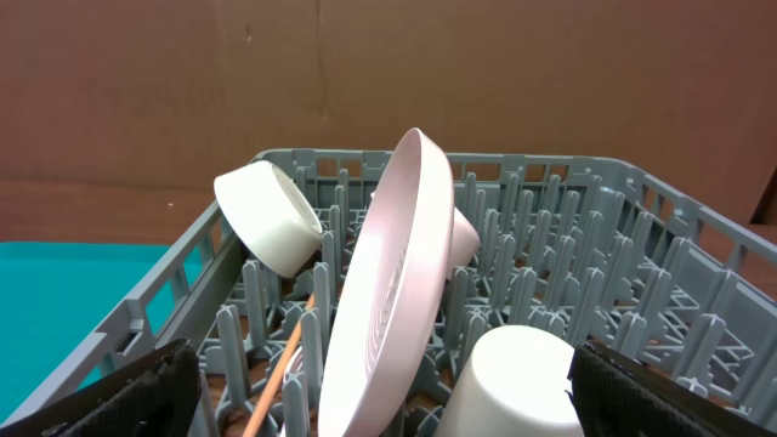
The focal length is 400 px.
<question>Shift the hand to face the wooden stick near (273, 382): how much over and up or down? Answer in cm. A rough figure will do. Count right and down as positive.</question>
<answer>[-7, +13]</answer>
